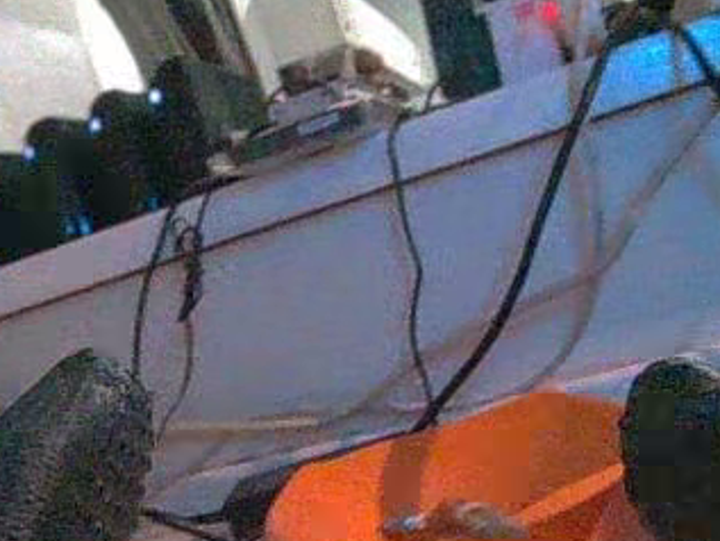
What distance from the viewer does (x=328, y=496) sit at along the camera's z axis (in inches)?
18.95

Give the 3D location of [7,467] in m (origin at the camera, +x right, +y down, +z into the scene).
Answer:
(-0.030, 0.016, 0.075)

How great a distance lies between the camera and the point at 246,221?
24.83 inches

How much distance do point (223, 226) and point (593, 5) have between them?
279 mm

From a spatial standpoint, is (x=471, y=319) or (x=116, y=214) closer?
(x=471, y=319)

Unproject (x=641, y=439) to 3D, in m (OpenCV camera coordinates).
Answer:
(0.031, 0.019, 0.101)

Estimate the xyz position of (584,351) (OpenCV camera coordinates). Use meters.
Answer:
(0.147, 0.054, 0.605)

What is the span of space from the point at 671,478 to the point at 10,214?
749 mm

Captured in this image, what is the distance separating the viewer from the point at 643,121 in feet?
1.869

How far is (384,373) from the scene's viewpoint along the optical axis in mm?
623

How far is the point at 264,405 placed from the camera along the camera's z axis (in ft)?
2.137

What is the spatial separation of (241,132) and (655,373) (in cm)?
65.4

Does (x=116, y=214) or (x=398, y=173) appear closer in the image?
(x=398, y=173)

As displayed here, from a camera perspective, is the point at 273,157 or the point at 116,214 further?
the point at 116,214

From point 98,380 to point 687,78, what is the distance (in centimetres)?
52.3

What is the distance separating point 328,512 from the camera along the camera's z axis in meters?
0.471

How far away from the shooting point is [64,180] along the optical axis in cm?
74.1

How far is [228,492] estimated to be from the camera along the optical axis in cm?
65.4

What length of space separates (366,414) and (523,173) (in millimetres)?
192

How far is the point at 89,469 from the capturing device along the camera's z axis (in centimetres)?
8.2

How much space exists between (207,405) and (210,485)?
59mm
